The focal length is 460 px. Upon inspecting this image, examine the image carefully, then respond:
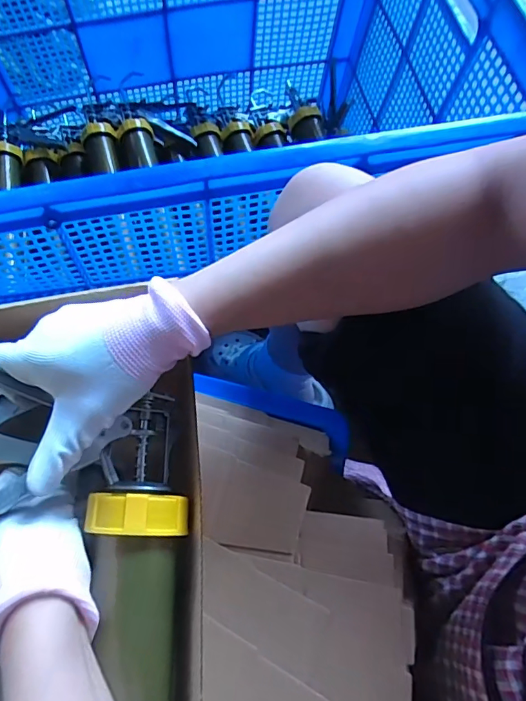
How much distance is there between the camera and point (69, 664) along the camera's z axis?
222 mm

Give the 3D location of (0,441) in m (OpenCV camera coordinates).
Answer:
(-0.188, 0.065, 0.310)

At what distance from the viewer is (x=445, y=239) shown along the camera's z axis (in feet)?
0.976

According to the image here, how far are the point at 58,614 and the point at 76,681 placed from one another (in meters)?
0.030

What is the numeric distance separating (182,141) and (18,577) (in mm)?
842

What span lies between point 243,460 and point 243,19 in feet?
3.020

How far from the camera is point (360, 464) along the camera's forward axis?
17.65 inches

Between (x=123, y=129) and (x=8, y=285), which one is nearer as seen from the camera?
(x=8, y=285)

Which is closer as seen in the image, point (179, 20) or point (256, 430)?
point (256, 430)

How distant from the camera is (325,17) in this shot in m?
0.926

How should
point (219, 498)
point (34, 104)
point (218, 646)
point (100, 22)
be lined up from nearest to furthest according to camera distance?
point (218, 646) → point (219, 498) → point (100, 22) → point (34, 104)

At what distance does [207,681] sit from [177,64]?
40.95 inches

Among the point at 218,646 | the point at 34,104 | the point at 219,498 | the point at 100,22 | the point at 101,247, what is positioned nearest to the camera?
the point at 218,646

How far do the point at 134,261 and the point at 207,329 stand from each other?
0.344 meters

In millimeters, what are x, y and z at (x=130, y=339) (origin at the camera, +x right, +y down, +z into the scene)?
(-79, -7, 262)

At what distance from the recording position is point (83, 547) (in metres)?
0.272

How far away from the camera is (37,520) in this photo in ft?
0.867

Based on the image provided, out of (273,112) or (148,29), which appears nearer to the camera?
(148,29)

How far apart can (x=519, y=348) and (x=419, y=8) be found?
62.6cm

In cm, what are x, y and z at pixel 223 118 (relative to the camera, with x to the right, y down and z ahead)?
(-9.2, -50.9, 96.4)

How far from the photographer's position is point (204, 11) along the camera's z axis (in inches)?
33.33

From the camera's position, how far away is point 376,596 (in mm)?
339

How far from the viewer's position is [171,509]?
0.283m
